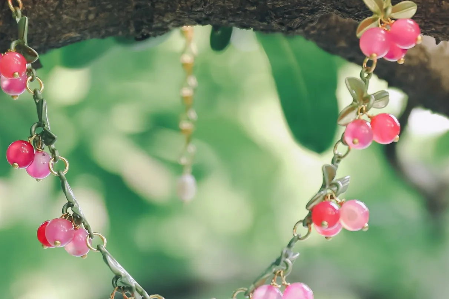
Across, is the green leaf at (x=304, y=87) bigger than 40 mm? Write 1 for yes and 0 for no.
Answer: 0
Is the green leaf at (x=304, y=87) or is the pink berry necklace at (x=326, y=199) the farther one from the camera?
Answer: the green leaf
